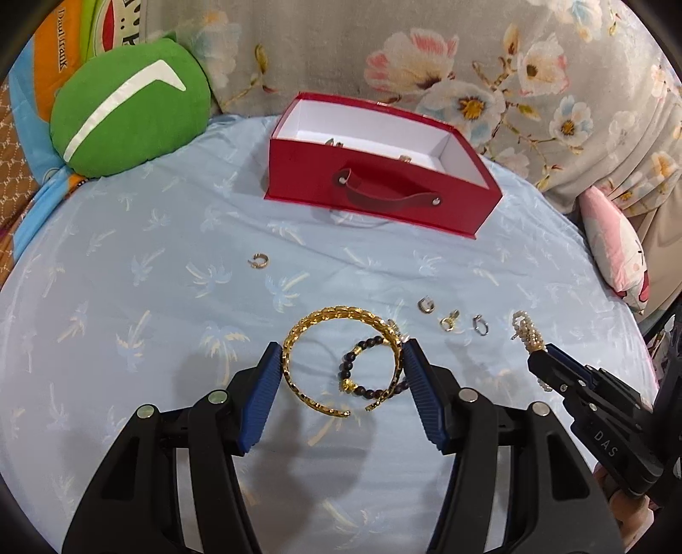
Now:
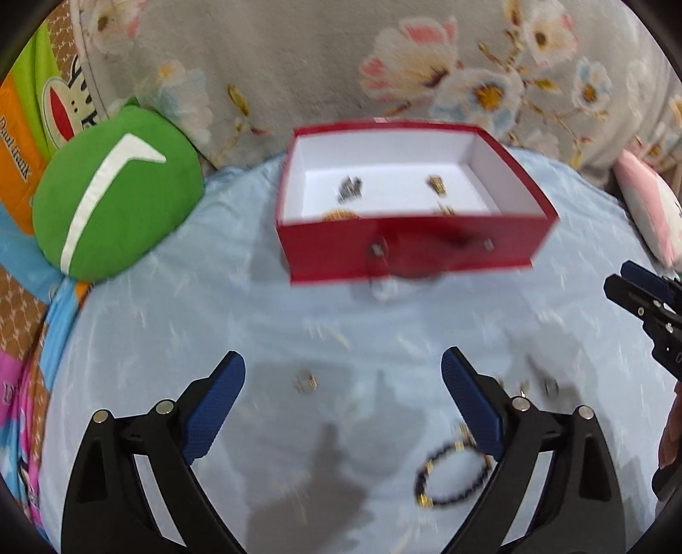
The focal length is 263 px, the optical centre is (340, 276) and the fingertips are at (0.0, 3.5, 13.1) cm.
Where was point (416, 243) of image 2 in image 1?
[376, 186]
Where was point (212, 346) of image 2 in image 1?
[186, 228]
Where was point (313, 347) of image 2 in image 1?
[272, 239]
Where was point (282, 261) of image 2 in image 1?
[262, 182]
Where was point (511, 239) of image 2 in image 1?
[457, 203]
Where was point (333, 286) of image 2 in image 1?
[299, 205]
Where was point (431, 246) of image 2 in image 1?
[388, 191]
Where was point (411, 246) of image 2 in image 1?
[371, 187]
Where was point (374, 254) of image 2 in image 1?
[339, 183]
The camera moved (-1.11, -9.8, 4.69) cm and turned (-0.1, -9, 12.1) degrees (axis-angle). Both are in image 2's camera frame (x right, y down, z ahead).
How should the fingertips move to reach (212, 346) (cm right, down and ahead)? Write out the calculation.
Match in image 1: (186, 228)
Lens distortion: too large to triangulate
Depth ~ 24.8 cm
Right of the camera ~ -13.7 cm
Down from the camera ~ 7.4 cm
Offset = (right, down, depth) - fingertips = (-13.7, 7.4, 24.8) - (0.0, 3.5, 13.1) = (-13.7, 3.9, 11.7) cm
Between the fingers? no
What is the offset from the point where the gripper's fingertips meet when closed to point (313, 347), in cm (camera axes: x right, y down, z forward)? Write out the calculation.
Match in image 1: (272, 239)
Lens distortion: small
With the camera's turn undone = (272, 239) rotated by (0.1, 9, -12.1) degrees = (308, 250)
Shift in y = 250 - 347 = -97 px
Pixels from centre = 250 - 276 = -26 px
Depth = (focal length * move down - pixels from centre * move ahead) / shift = (263 * (-9.8) - (-26) * 4.69) / (-97) = (-2577.4 - (-121.94)) / (-97) = -2455.46 / (-97) = 25.3 cm
Right of the camera ~ -2.8 cm
Down from the camera ~ 7.1 cm
Offset = (right, down, depth) - fingertips = (-2.8, 7.1, 25.3) - (0.0, 3.5, 13.1) = (-2.8, 3.6, 12.2) cm
Between the fingers? no
